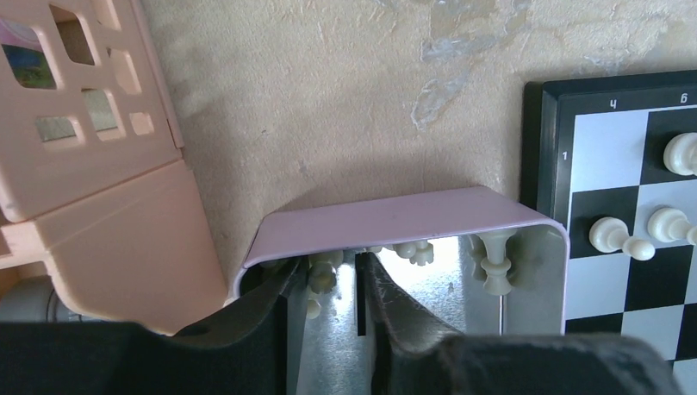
Of the point at (663, 310) and the point at (108, 247), the one nearer the lens is the point at (108, 247).
The point at (453, 6) appears at a camera distance of 5.9 inches.
The camera is separated from the point at (101, 167) by 3.8 inches.
From the lens, the point at (285, 48) is about 5.9 inches away.
The Euclidean distance from the point at (285, 48) to the point at (453, 6) measures 2.8 inches.
